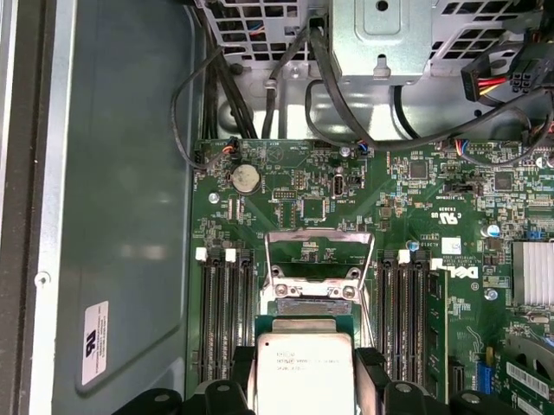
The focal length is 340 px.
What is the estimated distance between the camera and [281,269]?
0.24 meters

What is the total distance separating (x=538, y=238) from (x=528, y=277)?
30 millimetres

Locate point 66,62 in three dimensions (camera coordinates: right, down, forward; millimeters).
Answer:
(-66, -47, 106)

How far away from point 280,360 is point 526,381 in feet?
0.47

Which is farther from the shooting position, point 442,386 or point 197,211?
point 197,211

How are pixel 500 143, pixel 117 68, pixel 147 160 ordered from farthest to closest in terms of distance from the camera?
pixel 500 143 > pixel 147 160 > pixel 117 68

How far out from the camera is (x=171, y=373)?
22.8 cm

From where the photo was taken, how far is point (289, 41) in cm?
23.4

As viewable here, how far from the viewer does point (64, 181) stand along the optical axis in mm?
104

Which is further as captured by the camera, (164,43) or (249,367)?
(164,43)

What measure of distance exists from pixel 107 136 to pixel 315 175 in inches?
5.60

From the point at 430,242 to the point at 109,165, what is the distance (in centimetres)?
20.6

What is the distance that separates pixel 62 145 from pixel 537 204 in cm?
27.9

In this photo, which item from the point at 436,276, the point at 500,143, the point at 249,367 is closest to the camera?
the point at 249,367

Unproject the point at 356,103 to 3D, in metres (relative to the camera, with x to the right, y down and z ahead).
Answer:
(0.061, -0.084, 0.262)

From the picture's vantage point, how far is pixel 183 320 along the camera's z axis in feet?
0.79

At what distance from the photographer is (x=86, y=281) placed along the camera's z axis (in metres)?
0.13

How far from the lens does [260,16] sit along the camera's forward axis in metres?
0.21

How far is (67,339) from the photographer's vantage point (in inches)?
4.33

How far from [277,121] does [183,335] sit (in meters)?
0.17

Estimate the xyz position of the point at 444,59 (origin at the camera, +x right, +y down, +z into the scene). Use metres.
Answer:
(0.123, -0.113, 0.250)

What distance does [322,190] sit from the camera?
24.6 cm

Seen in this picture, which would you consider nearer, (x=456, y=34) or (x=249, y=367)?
(x=249, y=367)
